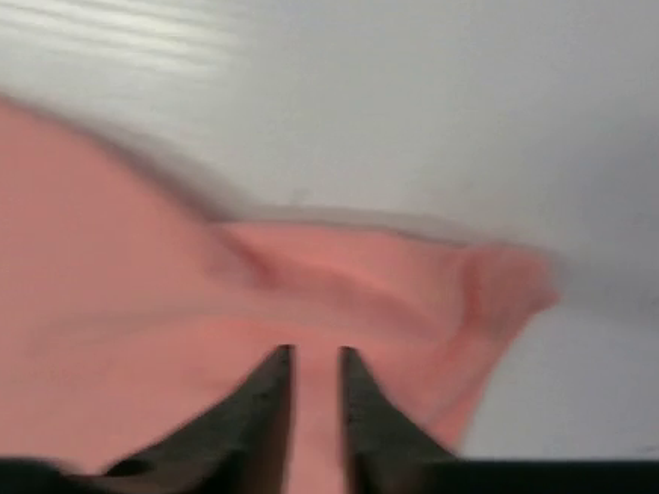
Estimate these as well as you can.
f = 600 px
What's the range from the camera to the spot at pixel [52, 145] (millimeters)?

~217 millimeters

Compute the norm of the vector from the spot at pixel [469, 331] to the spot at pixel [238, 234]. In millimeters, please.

~95 millimeters

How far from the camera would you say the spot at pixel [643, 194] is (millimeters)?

~214 millimeters

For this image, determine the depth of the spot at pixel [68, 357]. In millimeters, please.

~238 millimeters

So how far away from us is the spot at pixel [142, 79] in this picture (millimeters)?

~215 millimeters

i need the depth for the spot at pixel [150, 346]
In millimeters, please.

~235 millimeters

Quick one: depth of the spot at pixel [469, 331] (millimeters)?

~226 millimeters

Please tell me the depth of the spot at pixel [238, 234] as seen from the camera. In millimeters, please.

~219 millimeters

